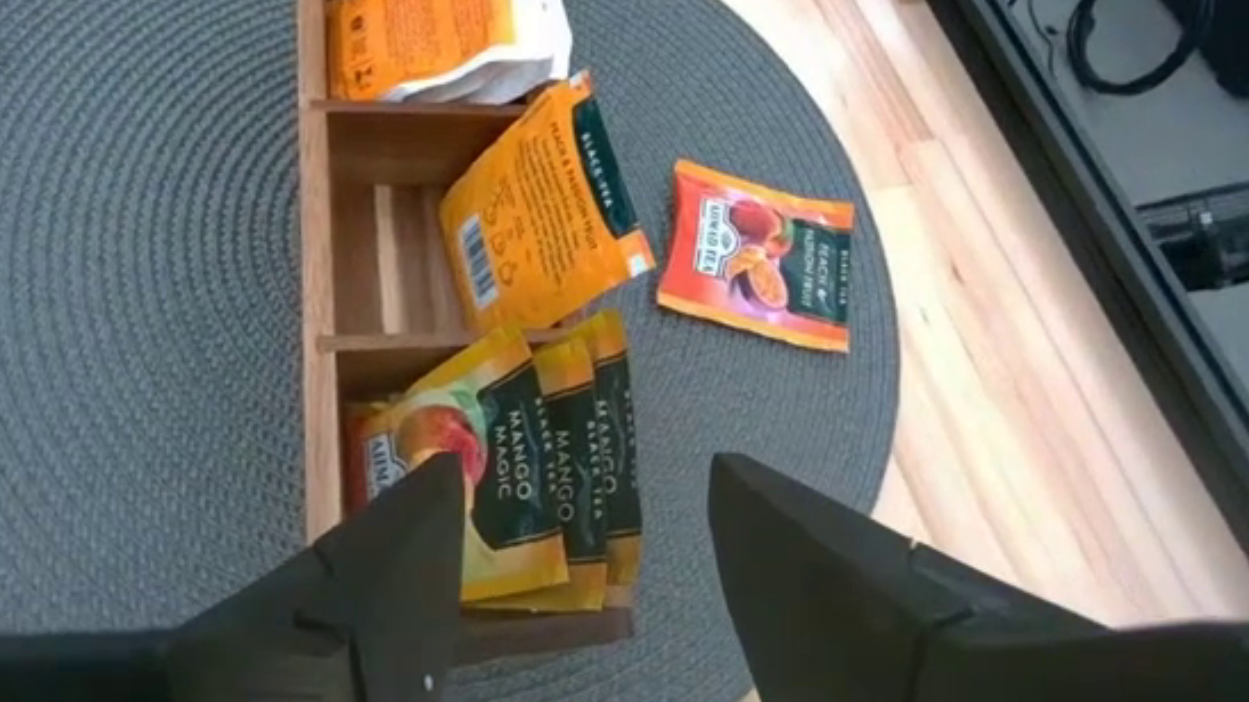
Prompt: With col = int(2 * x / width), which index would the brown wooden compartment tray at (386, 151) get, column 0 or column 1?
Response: column 0

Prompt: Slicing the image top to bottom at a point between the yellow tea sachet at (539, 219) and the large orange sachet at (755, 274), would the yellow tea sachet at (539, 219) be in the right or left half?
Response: left

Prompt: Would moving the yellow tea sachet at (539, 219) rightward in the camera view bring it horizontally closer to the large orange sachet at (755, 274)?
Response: yes

